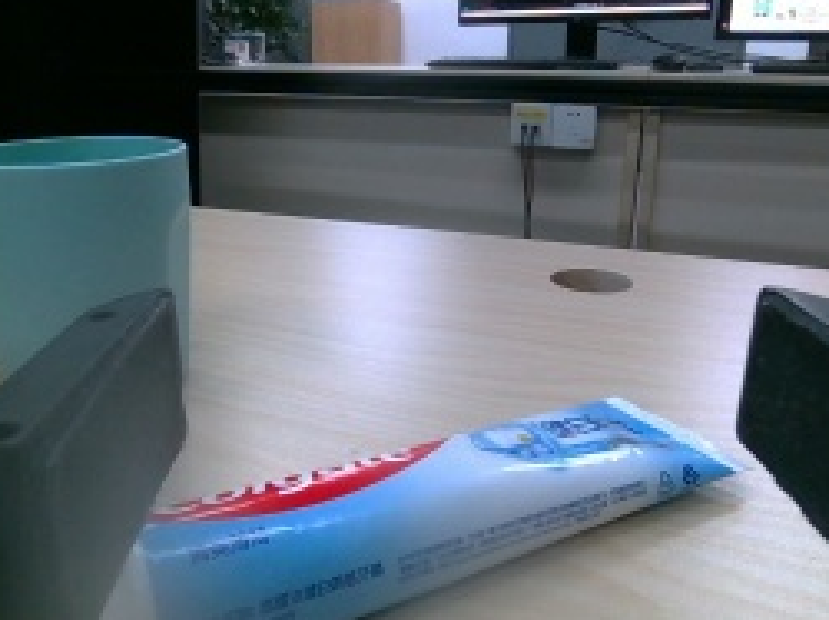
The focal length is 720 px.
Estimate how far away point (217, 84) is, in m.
1.609
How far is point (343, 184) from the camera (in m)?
1.639
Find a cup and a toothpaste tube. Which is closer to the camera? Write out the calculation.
Cup: at (71, 207), depth ≈ 23.8 cm
Toothpaste tube: at (266, 561), depth ≈ 15.8 cm
Compare the depths: 15.8 < 23.8
Answer: toothpaste tube
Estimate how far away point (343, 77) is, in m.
1.454
